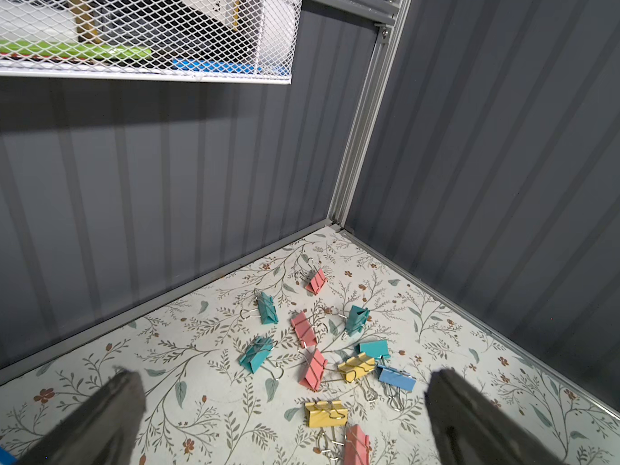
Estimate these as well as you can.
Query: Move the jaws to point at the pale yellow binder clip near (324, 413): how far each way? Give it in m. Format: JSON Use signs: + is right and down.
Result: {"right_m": 0.055, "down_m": 0.295}
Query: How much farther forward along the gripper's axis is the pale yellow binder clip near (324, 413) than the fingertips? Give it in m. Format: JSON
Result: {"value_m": 0.171}
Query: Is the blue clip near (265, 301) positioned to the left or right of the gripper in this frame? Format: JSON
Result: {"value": "left"}
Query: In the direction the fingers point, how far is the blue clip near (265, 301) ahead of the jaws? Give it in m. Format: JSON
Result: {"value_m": 0.330}
